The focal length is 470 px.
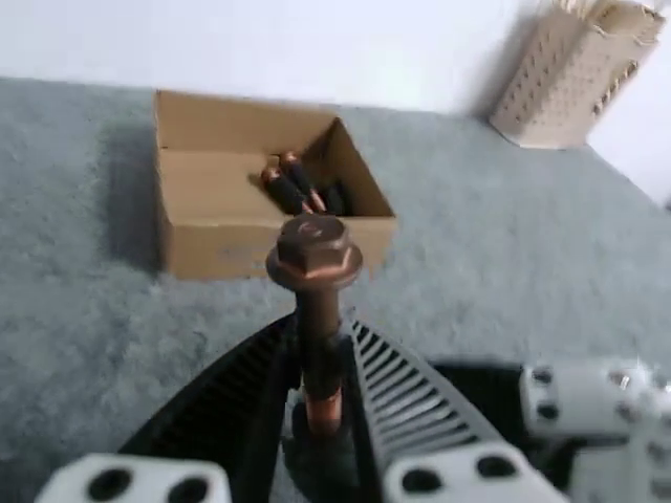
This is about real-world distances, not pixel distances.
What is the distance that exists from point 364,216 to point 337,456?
9.65 inches

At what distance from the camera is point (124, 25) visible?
16.30 inches

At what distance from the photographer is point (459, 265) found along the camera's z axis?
1.235ft

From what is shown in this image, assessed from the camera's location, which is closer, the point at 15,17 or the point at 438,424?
the point at 438,424

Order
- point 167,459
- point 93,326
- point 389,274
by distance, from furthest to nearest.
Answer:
point 389,274
point 93,326
point 167,459

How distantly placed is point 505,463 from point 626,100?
2.461 ft

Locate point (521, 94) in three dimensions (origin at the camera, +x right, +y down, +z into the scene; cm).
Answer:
(24.7, -20.7, 62.7)

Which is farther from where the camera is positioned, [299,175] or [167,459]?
[299,175]

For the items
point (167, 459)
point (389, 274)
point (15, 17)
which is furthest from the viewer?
point (15, 17)

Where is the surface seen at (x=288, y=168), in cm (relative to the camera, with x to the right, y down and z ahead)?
(-3.9, -7.0, 39.7)

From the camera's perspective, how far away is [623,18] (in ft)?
1.772

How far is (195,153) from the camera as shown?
0.391 m

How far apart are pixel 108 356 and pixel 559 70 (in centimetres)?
57.6

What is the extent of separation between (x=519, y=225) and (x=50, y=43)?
443 mm

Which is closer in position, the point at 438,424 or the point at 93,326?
the point at 438,424

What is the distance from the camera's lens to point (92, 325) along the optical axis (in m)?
0.252

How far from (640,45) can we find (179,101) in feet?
1.793

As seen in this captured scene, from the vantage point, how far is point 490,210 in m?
0.447

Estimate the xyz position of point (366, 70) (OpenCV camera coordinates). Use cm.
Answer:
(3.6, -20.6, 53.9)

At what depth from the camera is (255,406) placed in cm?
9.5

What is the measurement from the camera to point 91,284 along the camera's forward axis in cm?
27.0

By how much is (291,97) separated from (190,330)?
1.114 ft

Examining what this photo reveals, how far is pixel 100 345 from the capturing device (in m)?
0.246
